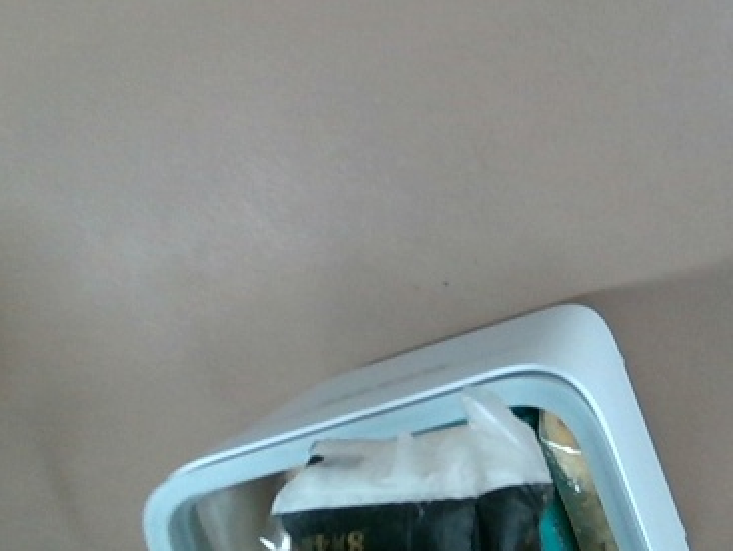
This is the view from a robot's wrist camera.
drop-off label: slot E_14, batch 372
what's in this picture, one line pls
An open, light-coloured plastic container holding some packaged items, on a plain beige-brown surface.
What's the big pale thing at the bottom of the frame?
An open plastic container
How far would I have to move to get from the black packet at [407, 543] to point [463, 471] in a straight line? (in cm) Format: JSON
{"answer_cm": 1.5}
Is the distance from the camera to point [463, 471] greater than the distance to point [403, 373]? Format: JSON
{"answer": false}
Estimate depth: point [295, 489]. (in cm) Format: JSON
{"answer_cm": 13.3}
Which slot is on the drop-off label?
E_14
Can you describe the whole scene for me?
A pale, rounded-corner plastic container sits at the bottom of the frame on a plain beige-brown surface, partly cut off by the image edge. Inside it are a few packages, including a black and white one with upside-down gold printing and some clear, teal and tan wrapping on the right. The rest of the surface is empty apart from a tiny dark speck.
